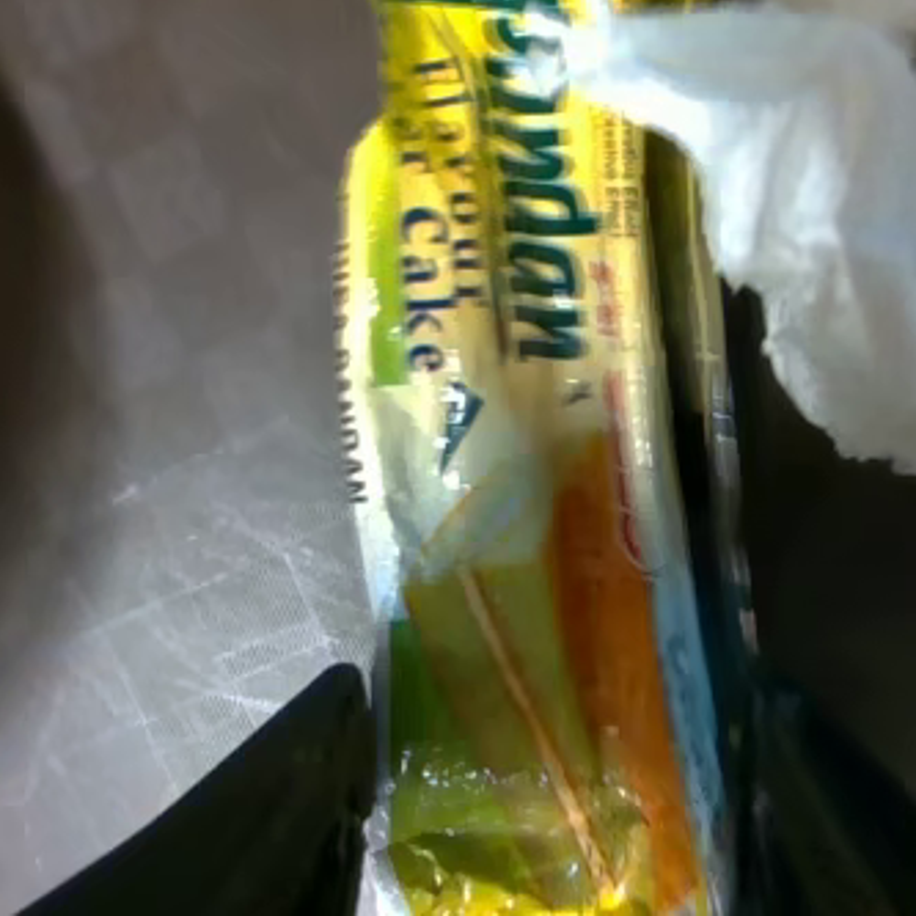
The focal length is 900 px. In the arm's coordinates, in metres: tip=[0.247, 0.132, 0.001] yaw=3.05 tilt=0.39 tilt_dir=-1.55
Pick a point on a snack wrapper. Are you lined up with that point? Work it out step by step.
Snack wrapper: at (557, 810)
Going straight down, the gripper lands at: (543, 744)
Error right in the image ~ 0.002 m
Error up in the image ~ 0.000 m
Image right, in the arm's axes = (cos(yaw), sin(yaw)) = (cos(3.05), sin(3.05)) = (-0.996, 0.091)
Image up, in the arm's axes = (-sin(yaw), cos(yaw)) = (-0.091, -0.996)
Move = error right * image right + error up * image up = 0.002 * (-0.996, 0.091) + 0.000 * (-0.091, -0.996) = (-0.002, 0.000) m
Goal = tip + move = (0.247, 0.132) + (-0.002, 0.000) = (0.245, 0.132) m
Distance to move = sqrt((-0.002)**2 + 0.000**2) = 0.002 m
Lined up (within 0.02 m)? 0.002 < 0.02, so yes
